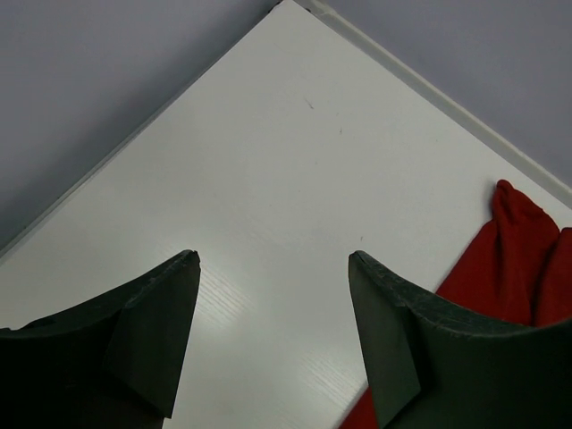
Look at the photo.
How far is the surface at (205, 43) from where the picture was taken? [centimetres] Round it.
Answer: 45
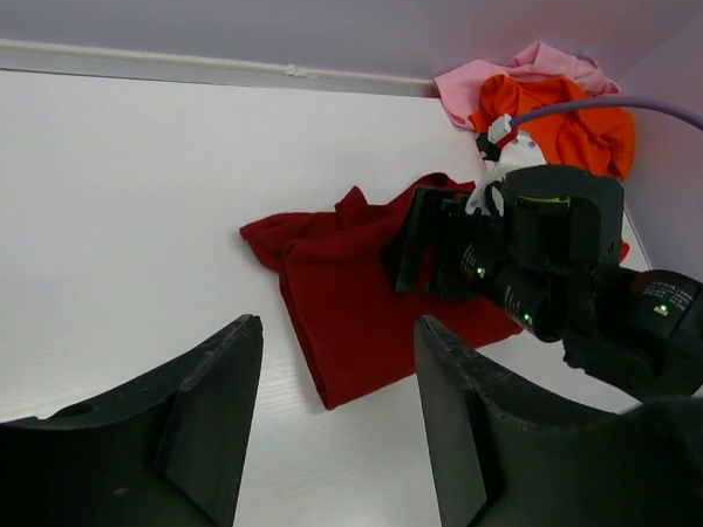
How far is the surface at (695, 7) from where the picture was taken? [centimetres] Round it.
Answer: 63
